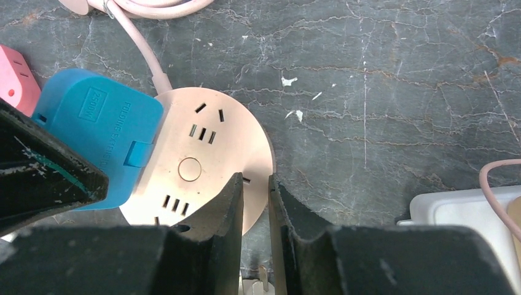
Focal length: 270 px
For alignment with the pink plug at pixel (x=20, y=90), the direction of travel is left.
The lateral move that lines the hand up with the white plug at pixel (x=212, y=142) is 1.0 inches left.
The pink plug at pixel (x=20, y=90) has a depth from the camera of 8.1 inches.
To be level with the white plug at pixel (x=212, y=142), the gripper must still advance 0.8 inches.
